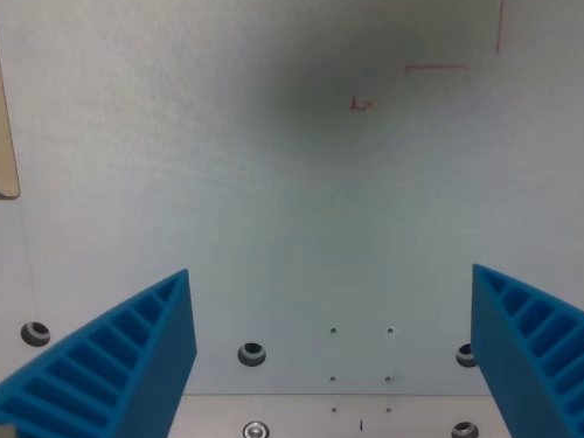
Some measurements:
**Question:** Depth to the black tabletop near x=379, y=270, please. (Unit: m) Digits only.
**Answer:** Black tabletop not visible.

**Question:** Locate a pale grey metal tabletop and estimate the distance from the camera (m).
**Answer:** x=298, y=180, 0.417m

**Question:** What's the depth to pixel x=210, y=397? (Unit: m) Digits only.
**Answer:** 0.476

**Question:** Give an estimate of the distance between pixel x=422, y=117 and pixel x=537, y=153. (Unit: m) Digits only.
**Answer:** 0.072

